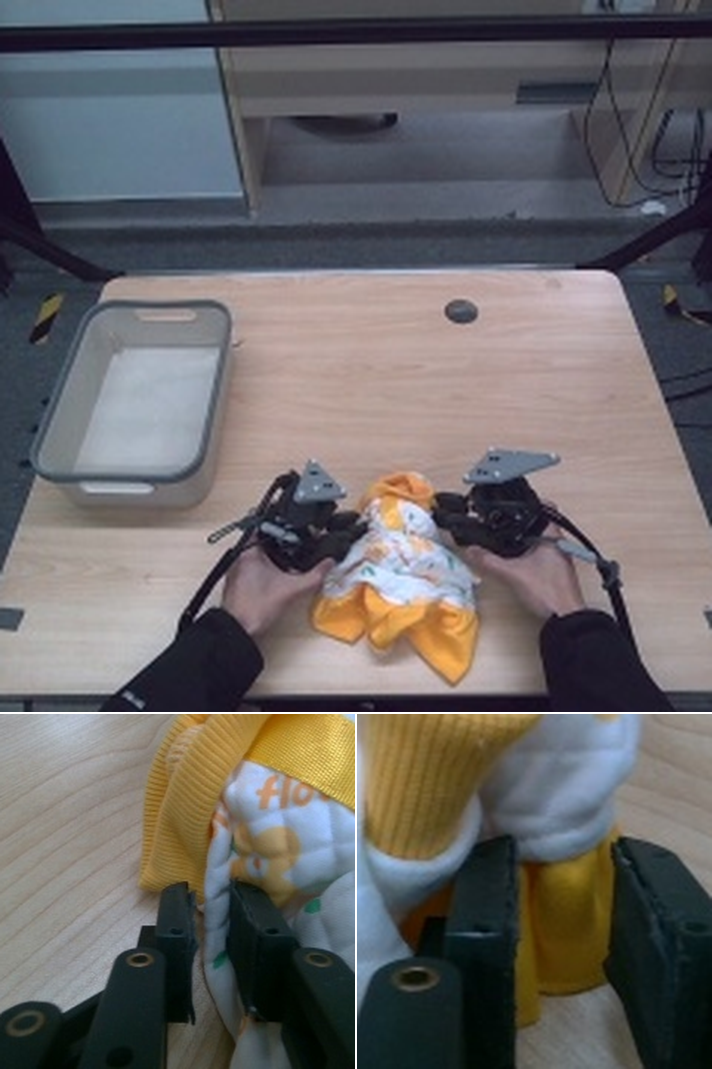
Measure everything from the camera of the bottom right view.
Prompt: Give me the depth of point (542, 982).
Response: 0.117 m from the camera.

Prompt: what is distance between point (684, 958) and point (518, 803)
Response: Roughly 0.033 m in a straight line.

Prompt: What depth would a depth sensor at the camera report for point (665, 792)?
Response: Point (665, 792) sits about 0.147 m away.

Prompt: How far is point (555, 1043) from where the picture was taken?
Response: I'd say 0.121 m.

Prompt: How far is point (684, 958) from me, looking through this camera?
Response: Point (684, 958) sits about 0.073 m away.

Prompt: So how much further back is point (580, 912) than point (382, 781), then?
Response: 0.028 m.

